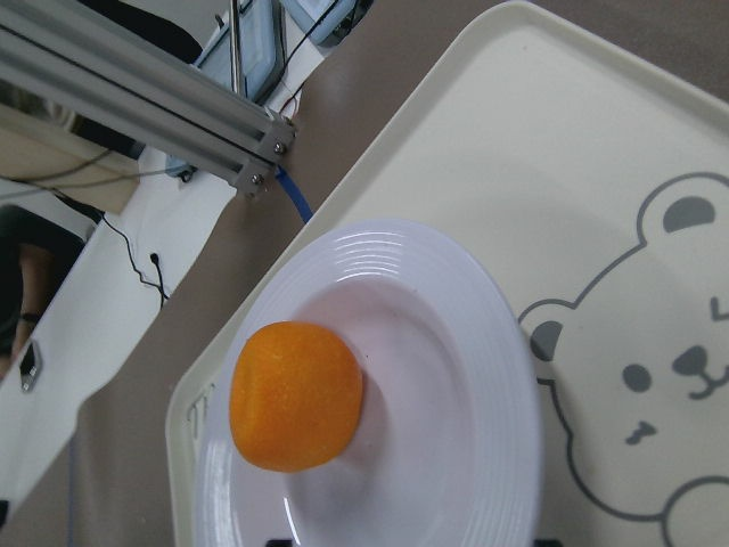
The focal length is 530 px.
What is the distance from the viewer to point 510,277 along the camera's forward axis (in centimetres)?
24.2

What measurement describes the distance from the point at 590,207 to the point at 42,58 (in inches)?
13.39

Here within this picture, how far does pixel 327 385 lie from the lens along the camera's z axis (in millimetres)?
202

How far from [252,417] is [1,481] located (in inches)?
46.92

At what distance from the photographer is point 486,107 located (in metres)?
0.285

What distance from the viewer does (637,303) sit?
19.8 centimetres

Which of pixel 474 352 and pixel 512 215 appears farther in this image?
pixel 512 215

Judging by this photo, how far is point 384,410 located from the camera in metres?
0.209

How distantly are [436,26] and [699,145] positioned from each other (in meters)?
0.196

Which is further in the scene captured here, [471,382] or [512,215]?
[512,215]

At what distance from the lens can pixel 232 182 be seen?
43.0cm

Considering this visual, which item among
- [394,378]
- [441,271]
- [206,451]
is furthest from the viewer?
[206,451]

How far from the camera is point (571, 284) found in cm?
21.9

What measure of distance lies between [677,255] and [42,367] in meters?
1.279

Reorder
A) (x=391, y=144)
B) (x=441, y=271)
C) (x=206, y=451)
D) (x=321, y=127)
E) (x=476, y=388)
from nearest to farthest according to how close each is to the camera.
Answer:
(x=476, y=388) < (x=441, y=271) < (x=206, y=451) < (x=391, y=144) < (x=321, y=127)

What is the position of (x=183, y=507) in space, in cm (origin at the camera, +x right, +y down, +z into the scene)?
(-12.5, 16.3, 36.3)

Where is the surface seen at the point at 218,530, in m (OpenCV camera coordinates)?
(-0.062, 0.109, 0.220)

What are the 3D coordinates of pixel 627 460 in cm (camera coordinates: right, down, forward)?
(9.2, 6.7, 18.4)

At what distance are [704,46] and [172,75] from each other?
12.49 inches

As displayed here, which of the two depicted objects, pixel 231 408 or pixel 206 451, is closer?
pixel 231 408

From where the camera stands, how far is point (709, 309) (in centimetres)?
18.0

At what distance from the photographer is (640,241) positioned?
20.4 centimetres

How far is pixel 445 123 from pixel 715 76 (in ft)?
0.442
